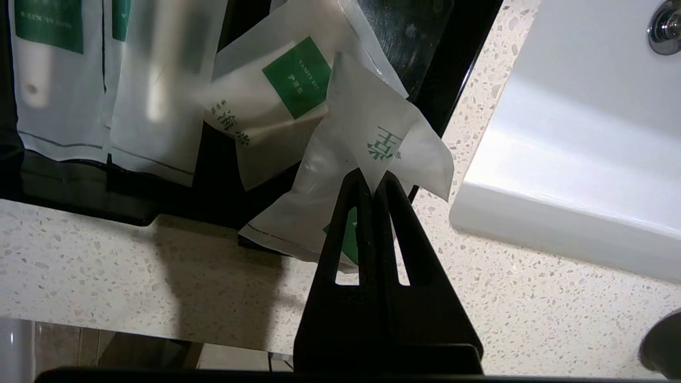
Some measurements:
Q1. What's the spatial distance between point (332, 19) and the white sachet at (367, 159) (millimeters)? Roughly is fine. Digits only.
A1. 85

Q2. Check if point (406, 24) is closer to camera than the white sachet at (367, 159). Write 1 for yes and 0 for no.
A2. 0

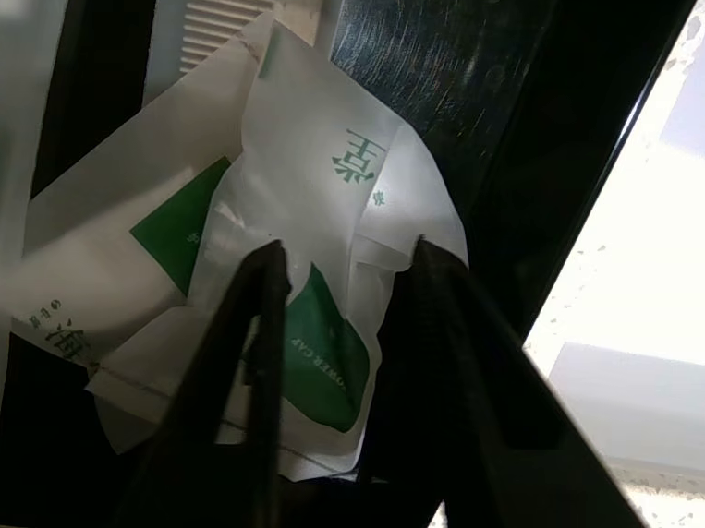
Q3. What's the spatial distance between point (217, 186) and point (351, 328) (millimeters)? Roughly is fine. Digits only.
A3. 44

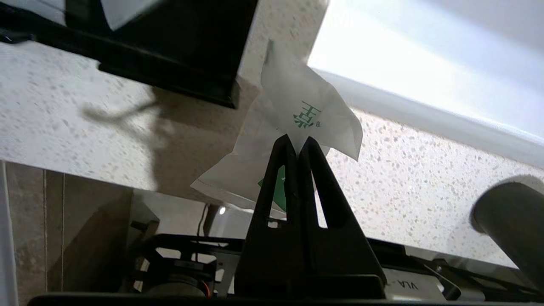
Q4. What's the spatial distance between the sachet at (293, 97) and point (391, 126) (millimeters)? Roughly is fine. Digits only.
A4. 153

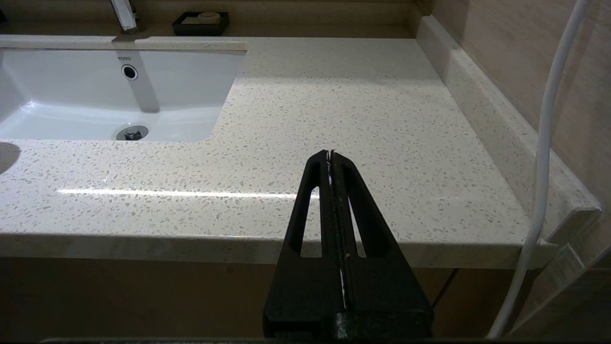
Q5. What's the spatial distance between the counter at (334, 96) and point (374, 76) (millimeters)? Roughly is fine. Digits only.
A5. 78

